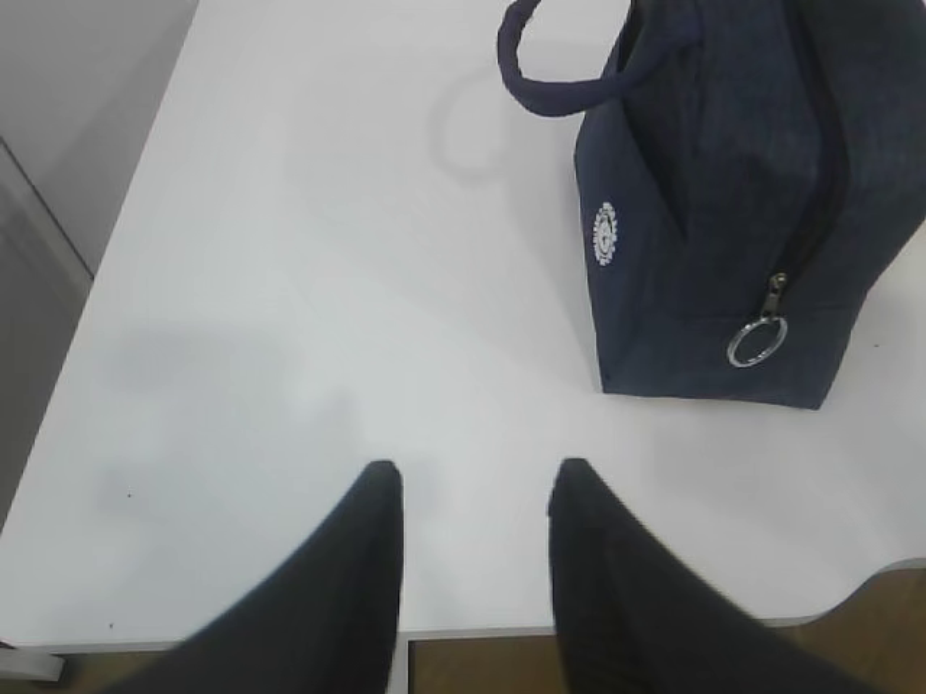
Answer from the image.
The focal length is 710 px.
If you stood behind the camera looking the way it points, which hand would be on the side of the bag at (750, 148): right or left? Right.
Which side of the frame should the arm head for if it wants to touch the bag at (750, 148): left or right? Right.
